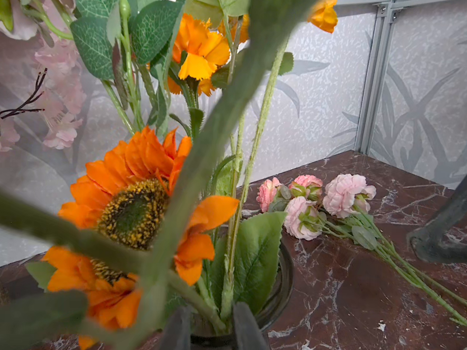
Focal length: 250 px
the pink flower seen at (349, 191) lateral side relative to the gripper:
Right.
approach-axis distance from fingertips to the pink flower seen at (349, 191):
288 millimetres.
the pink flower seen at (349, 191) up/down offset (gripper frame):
117 millimetres down.
